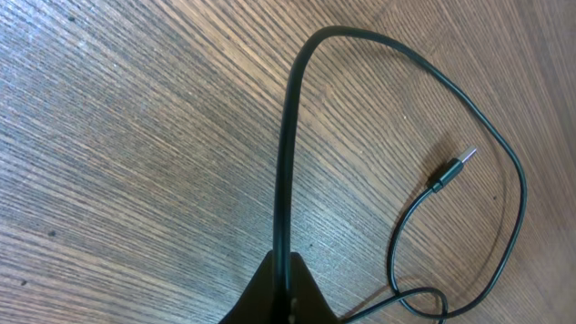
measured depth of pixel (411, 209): 7.0 inches
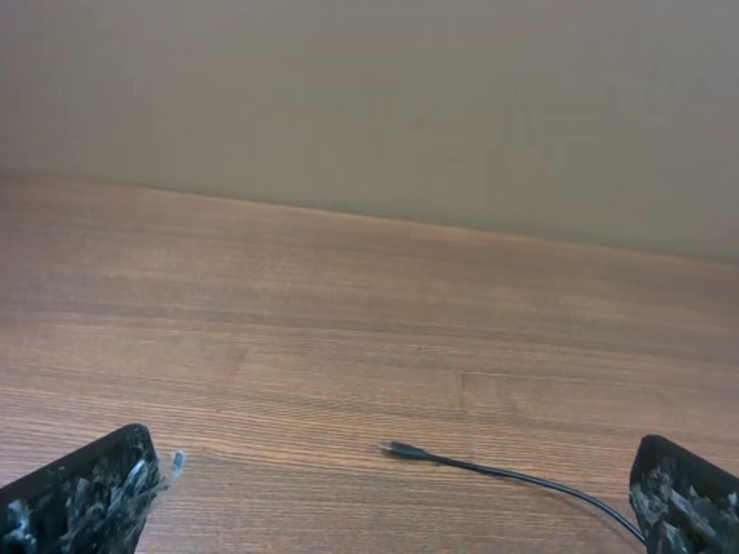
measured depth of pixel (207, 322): 15.9 inches
